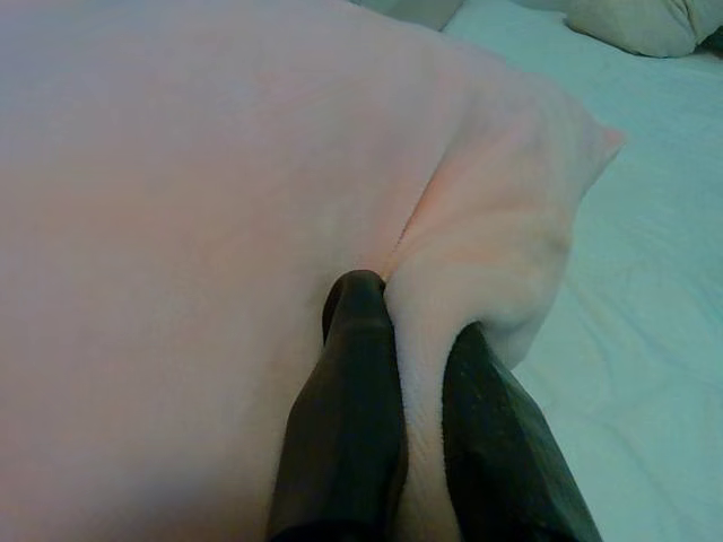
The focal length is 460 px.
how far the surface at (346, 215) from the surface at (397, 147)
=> Approximately 2.5 centimetres.
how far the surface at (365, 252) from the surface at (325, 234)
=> Approximately 1.0 centimetres.
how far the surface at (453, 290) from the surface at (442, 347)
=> Approximately 1.3 centimetres.
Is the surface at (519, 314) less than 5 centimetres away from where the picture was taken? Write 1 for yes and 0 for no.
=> 0
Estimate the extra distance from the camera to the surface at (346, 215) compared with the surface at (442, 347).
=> Approximately 4.1 centimetres.
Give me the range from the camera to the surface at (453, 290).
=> Approximately 7.6 centimetres.
